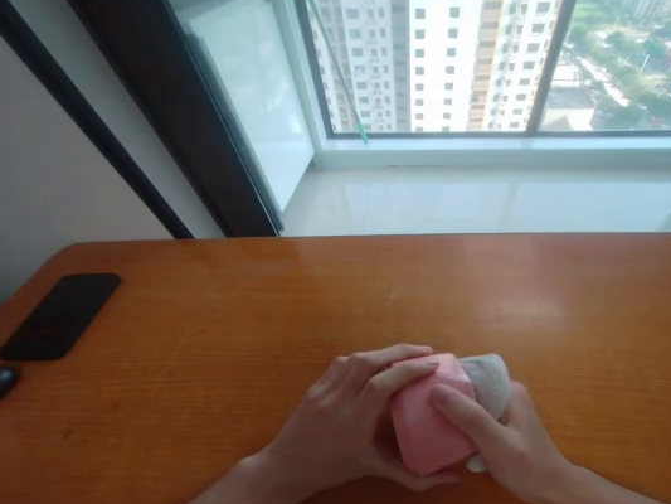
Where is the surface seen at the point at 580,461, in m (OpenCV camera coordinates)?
(0.195, 0.219, 0.250)

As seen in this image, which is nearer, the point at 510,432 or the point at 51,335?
the point at 510,432

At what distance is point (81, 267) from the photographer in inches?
24.52

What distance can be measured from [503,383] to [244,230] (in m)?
0.590

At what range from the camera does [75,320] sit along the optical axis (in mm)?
526

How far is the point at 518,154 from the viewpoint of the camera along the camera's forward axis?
194.8cm

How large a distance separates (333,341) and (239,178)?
15.02 inches

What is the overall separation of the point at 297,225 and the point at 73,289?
1841mm

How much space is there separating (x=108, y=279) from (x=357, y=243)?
34.6cm

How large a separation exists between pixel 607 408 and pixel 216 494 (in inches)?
13.08

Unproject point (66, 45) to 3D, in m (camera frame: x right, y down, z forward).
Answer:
(-0.249, -0.252, 0.479)

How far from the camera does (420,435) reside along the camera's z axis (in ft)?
0.716

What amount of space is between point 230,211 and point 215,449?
1.601 feet

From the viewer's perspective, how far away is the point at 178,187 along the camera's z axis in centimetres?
62.5

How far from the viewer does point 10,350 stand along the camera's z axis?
1.643ft

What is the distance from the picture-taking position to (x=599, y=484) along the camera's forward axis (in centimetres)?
19.7

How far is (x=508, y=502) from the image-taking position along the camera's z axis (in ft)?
0.786

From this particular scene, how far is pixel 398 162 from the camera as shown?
201.7 cm

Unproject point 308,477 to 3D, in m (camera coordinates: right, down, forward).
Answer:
(-0.021, 0.213, 0.252)
